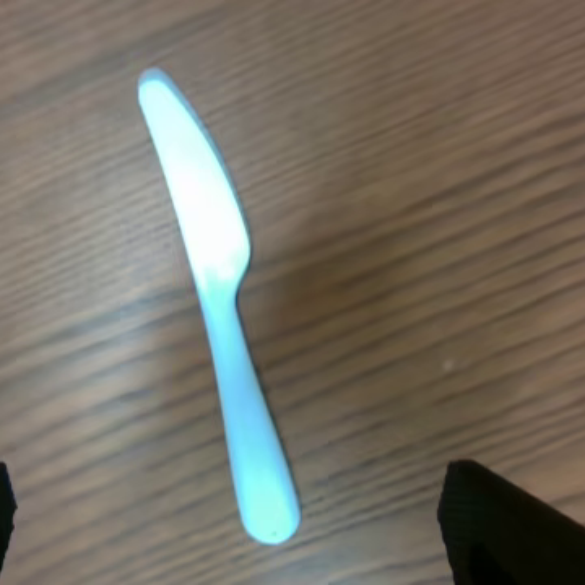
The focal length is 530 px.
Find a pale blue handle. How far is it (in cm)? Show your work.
Pixel: (265, 493)
Edge pixels: (216, 298), (278, 544)
Apparent size = sqrt((278 - 216)^2 + (544 - 298)^2) = 254 px
True size ≈ 9.4 cm
Distance from the camera = focal length * true size / apparent size = 530 * 9.4 / 254 = 19.6 cm
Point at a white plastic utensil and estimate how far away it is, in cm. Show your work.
Pixel: (215, 236)
Edge pixels: (172, 83), (284, 541)
Apparent size = sqrt((284 - 172)^2 + (541 - 83)^2) = 471 px
True size ≈ 17.0 cm
Distance from the camera = focal length * true size / apparent size = 530 * 17.0 / 471 = 19.1 cm
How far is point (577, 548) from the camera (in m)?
0.061
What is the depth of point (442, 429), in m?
0.195
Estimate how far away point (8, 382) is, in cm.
19.9
